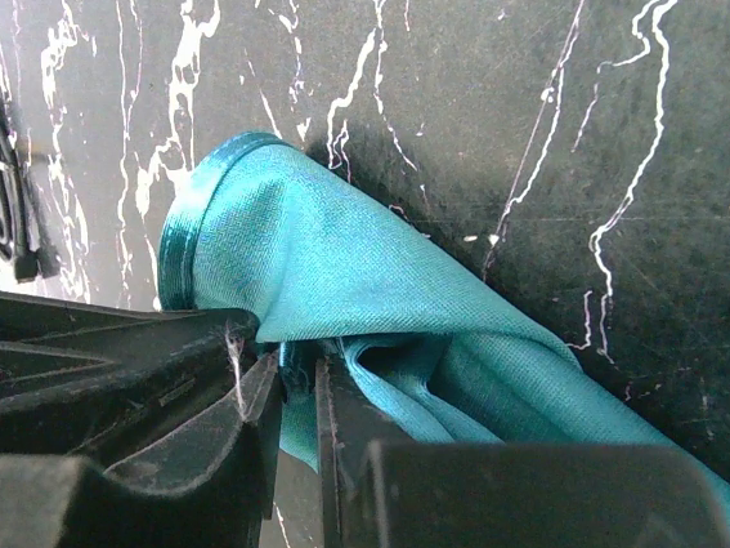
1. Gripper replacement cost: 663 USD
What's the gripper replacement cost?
663 USD
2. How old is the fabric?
Can't tell from the photo.
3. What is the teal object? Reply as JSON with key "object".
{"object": "cloth"}
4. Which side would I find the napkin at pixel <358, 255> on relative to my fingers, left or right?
right
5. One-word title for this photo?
Grip
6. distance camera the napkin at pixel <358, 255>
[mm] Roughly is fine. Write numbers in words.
one hundred nineteen millimetres
